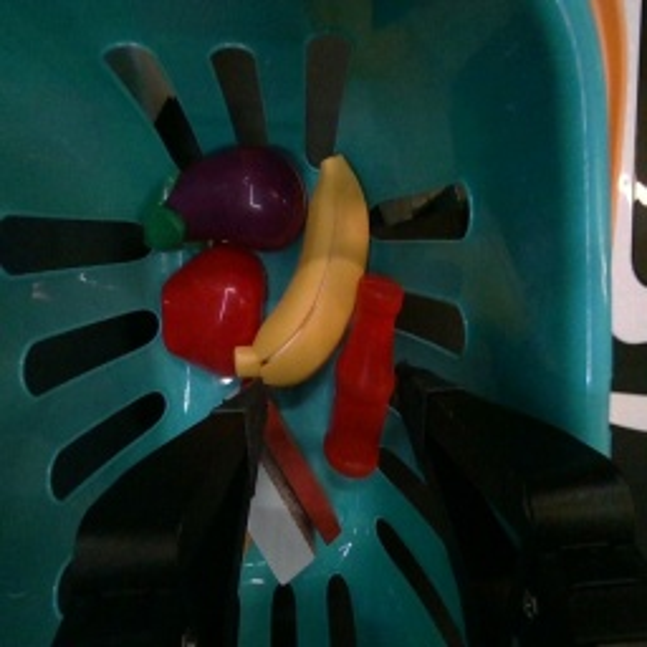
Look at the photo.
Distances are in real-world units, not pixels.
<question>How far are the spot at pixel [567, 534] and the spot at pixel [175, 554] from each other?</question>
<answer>The spot at pixel [175, 554] lies at a distance from the spot at pixel [567, 534] of about 70 mm.</answer>
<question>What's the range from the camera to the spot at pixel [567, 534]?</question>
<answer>The image puts the spot at pixel [567, 534] at a depth of 71 mm.</answer>
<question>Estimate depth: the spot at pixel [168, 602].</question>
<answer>By my estimate, the spot at pixel [168, 602] is 68 mm from the camera.</answer>
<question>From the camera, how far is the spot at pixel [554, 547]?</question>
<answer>The camera is separated from the spot at pixel [554, 547] by 71 mm.</answer>
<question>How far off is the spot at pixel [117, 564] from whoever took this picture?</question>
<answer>The camera's distance to the spot at pixel [117, 564] comes out to 68 mm.</answer>
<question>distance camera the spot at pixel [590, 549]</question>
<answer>Along the camera's viewing axis, the spot at pixel [590, 549] is 71 mm out.</answer>
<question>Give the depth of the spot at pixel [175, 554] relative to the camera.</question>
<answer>The spot at pixel [175, 554] sits 68 mm from the camera.</answer>
